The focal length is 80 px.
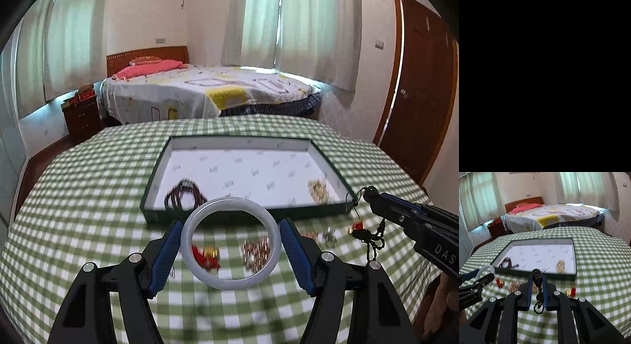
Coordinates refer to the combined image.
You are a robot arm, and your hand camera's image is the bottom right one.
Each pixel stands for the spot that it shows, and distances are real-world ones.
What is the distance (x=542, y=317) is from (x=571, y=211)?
1167mm

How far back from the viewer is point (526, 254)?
36.5 cm

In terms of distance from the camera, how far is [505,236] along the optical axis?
708mm

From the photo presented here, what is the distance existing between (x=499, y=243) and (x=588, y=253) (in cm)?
57.8

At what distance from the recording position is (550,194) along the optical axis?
6.584 feet

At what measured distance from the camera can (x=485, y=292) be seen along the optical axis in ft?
0.722

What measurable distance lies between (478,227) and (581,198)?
285.8 centimetres

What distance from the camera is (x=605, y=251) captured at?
30.8 centimetres

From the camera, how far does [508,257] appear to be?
0.368 m

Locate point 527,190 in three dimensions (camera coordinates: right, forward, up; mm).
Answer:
(-546, 2055, 2364)

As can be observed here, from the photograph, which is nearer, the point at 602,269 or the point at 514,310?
the point at 514,310

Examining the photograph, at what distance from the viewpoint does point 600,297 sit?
0.167 meters

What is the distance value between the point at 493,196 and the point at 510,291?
2.743 metres

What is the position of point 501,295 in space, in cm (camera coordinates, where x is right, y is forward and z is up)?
(-13.4, 21.4, -12.0)

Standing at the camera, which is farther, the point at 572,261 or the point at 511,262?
the point at 511,262

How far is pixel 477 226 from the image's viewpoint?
5.432ft

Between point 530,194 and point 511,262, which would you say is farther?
point 530,194
